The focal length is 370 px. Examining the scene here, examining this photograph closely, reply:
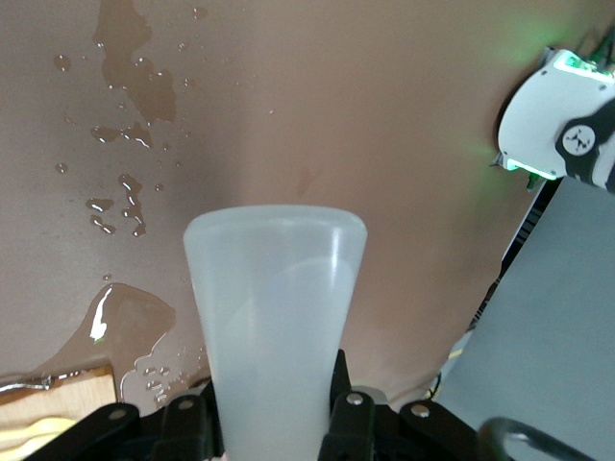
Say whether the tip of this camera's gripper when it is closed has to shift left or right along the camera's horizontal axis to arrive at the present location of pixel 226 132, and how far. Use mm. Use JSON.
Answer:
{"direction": "left", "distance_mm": 75}

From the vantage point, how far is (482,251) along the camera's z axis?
79.7 centimetres

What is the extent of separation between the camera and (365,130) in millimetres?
467

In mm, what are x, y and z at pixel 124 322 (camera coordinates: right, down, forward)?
(-227, 111, 453)

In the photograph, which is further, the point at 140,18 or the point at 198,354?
the point at 198,354

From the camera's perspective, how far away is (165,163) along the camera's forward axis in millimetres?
371

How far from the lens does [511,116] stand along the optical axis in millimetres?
547

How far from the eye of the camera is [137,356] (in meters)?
0.495

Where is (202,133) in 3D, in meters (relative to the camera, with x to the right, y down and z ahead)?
(-0.107, -0.099, 0.371)

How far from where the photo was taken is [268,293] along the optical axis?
11.6cm

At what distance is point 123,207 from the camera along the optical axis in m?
0.376

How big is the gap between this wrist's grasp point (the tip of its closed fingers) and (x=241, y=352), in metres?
0.051

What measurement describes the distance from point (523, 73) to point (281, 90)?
39.3cm

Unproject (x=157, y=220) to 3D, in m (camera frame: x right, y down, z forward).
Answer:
(-0.164, -0.013, 0.400)

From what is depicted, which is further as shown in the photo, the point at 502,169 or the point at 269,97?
the point at 502,169

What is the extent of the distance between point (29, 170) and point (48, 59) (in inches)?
3.80

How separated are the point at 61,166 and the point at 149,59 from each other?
0.404ft

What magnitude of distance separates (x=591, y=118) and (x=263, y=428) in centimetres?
56.6

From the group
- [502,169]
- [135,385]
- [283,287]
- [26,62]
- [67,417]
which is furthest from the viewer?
[502,169]

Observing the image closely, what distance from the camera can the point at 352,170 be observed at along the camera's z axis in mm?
494

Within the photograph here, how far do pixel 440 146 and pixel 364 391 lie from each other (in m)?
0.492

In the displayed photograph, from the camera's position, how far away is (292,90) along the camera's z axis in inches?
15.42

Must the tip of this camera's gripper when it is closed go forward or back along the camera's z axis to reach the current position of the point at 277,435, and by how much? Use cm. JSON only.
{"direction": "back", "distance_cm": 4.6}

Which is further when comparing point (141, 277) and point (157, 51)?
point (141, 277)

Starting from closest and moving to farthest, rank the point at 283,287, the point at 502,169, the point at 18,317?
the point at 283,287, the point at 18,317, the point at 502,169

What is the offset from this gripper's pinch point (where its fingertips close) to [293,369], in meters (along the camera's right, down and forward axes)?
(0.006, -0.016, -0.046)

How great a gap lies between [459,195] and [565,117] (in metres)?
0.190
